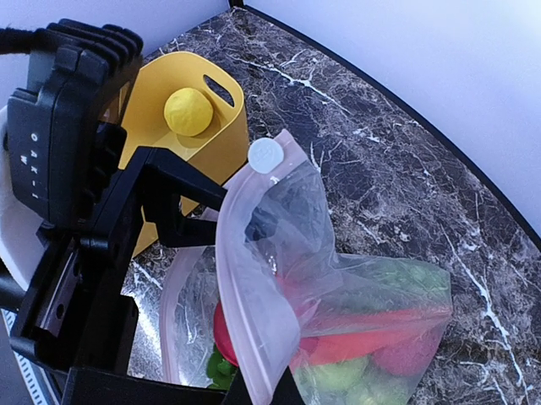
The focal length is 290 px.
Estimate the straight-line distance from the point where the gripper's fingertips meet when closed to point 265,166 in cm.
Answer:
7.6

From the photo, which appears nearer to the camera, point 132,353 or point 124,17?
point 132,353

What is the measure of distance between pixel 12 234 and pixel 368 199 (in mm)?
386

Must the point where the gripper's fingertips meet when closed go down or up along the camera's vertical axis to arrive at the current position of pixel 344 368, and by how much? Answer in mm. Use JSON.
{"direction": "down", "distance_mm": 137}

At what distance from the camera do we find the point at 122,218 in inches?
4.74

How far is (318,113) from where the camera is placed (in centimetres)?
45.0

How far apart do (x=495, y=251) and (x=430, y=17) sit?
13.54 inches

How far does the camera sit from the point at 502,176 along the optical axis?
0.35 m

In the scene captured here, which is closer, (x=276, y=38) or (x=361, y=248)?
(x=361, y=248)

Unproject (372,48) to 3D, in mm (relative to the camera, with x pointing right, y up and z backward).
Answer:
(193, 273, -436)

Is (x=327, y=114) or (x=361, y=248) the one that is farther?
(x=327, y=114)

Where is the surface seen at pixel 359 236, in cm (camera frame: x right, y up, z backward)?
(12.8, -4.4, -36.5)

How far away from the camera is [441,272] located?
327 millimetres

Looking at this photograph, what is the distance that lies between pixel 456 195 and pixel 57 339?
18.30 inches

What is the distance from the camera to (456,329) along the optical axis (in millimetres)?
295

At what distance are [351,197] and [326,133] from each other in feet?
0.37

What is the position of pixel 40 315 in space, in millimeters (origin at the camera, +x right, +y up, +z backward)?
(-80, -41, -78)

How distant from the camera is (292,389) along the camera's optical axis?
63 mm

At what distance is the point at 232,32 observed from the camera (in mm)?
575

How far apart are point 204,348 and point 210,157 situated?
0.785 feet

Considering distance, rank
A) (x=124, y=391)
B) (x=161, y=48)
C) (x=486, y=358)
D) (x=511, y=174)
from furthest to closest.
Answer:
(x=161, y=48), (x=511, y=174), (x=486, y=358), (x=124, y=391)

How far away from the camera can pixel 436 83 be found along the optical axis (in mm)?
367

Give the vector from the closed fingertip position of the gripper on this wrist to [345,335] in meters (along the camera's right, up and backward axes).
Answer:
(0.092, -0.096, -0.198)

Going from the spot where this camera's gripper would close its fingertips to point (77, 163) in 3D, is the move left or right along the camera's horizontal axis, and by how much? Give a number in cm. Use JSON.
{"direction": "left", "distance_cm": 5.1}

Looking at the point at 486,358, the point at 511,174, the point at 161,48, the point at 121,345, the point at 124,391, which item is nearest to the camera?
the point at 124,391

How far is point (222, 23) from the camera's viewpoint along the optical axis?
0.60m

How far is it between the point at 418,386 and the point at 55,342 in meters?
0.38
